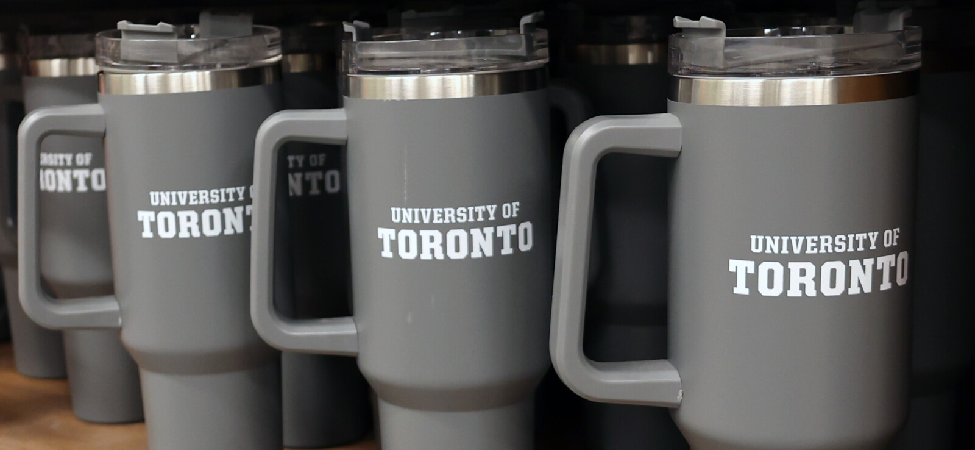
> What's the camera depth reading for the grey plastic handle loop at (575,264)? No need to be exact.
30 inches
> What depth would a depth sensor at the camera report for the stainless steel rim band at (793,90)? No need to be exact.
28 inches
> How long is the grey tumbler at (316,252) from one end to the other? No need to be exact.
9 inches
